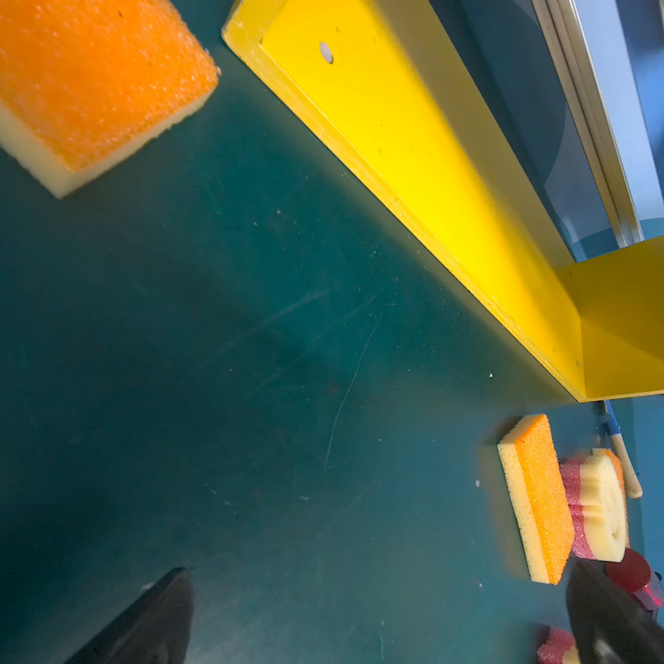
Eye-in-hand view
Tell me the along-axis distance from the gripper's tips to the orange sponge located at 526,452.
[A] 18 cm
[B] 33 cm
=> A
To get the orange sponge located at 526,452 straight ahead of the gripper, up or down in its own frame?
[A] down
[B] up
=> A
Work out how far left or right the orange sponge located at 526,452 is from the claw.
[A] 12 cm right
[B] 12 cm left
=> A
